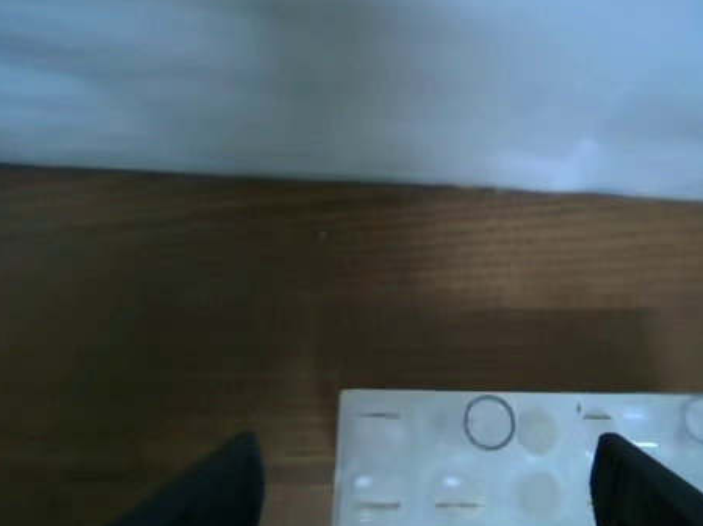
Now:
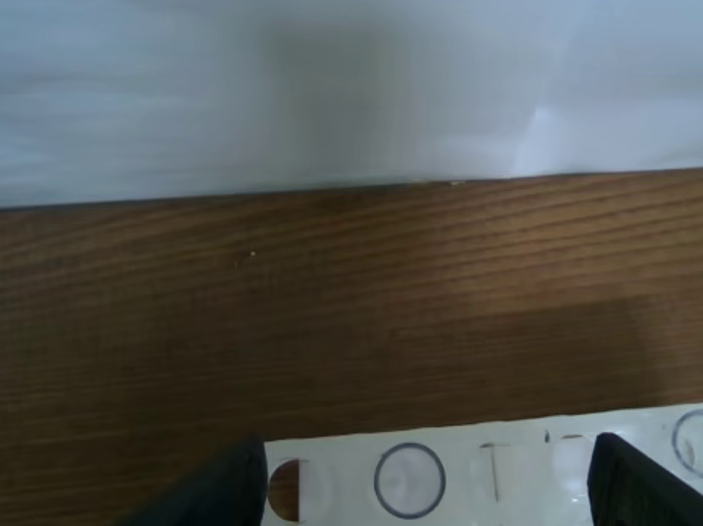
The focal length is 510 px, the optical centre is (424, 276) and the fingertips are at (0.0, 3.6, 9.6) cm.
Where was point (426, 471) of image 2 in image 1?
[501, 417]
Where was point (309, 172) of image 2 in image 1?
[374, 168]
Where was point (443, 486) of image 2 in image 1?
[513, 428]
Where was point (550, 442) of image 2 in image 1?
[581, 412]
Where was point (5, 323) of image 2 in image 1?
[102, 272]
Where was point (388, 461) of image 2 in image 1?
[474, 406]
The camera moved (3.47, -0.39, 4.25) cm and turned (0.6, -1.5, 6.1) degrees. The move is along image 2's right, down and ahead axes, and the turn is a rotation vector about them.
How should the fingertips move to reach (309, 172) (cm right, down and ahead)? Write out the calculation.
Same point in image 1: (374, 168)
Lens distortion: small
Without the rotation = (374, 168) rotated by (-0.6, 1.5, -6.1) degrees = (377, 179)
Shift in x = 377 − 309 = 68 px
Pixels from centre = 377 − 424 = -47 px
Depth = (focal length × move right − pixels from centre × move ahead) / shift = (510 × 3.47 − (-47) × 4.25) / 68 = (1769.7 − (-199.75)) / 68 = 1969.45 / 68 = 29.0 cm
Right of the camera = (x − centre x) × depth / focal length = (309 − 424) × 29.0 / 510 = -6.5 cm
Down from the camera = (y − centre y) × depth / focal length = (172 − 276) × 29.0 / 510 = -5.9 cm
Offset = (right, down, depth) − fingertips = (-6.5, -5.9, 29.0) − (0.0, 3.6, 9.6) = (-6.5, -9.5, 19.4) cm
Would the fingertips close on that exact spot? no
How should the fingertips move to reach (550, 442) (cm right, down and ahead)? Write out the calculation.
Same point in image 1: (581, 412)
Lens distortion: small
Without the rotation = (581, 412) rotated by (-0.6, 1.5, -6.1) degrees = (610, 401)
Shift in x = 610 − 550 = 60 px
Pixels from centre = 610 − 424 = 186 px
Depth = (focal length × move right − pixels from centre × move ahead) / shift = (510 × 3.47 − 186 × 4.25) / 60 = (1769.7 − 790.5) / 60 = 979.2 / 60 = 16.3 cm
Right of the camera = (x − centre x) × depth / focal length = (550 − 424) × 16.3 / 510 = 4.0 cm
Down from the camera = (y − centre y) × depth / focal length = (442 − 276) × 16.3 / 510 = 5.3 cm
Offset = (right, down, depth) − fingertips = (4.0, 5.3, 16.3) − (0.0, 3.6, 9.6) = (4.0, 1.7, 6.7) cm
Would the fingertips close on that exact spot? no
